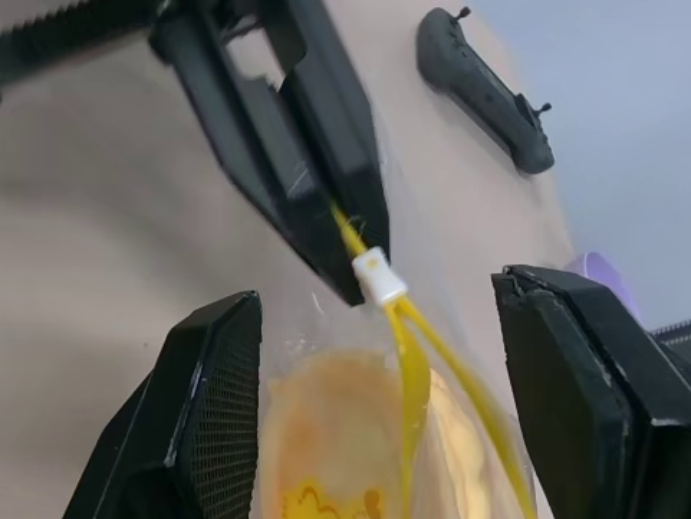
From the camera's viewpoint, the closer of the spot at 585,370 and the spot at 30,51 is the spot at 585,370.
From where the picture was taken, the spot at 507,130 is about 0.54m away.
The spot at 316,417 has a depth from the camera of 0.18m.
Along the optical axis, the spot at 206,104 is offset behind the spot at 191,496 by 0.06m.
Between the spot at 206,104 and the spot at 191,496, the distance is 0.08m.
The spot at 66,13 has a depth from the camera of 0.13m.
